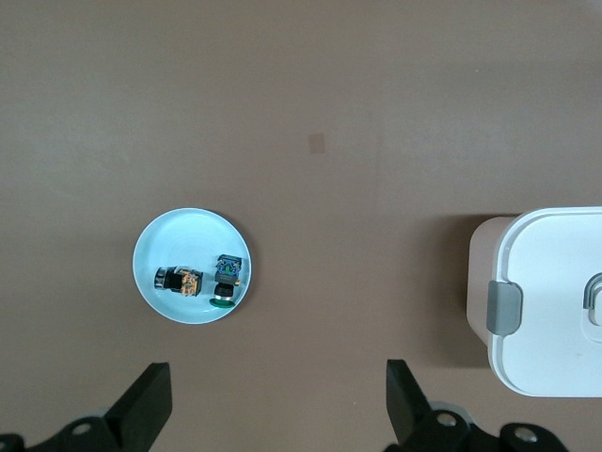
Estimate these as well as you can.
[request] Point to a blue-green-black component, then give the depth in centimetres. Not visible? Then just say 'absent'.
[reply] (227,275), 56.0 centimeters
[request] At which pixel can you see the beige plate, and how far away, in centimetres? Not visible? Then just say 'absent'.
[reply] absent
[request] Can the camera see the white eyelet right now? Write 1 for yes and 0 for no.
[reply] 0
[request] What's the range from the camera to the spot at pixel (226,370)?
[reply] 61.0 centimeters
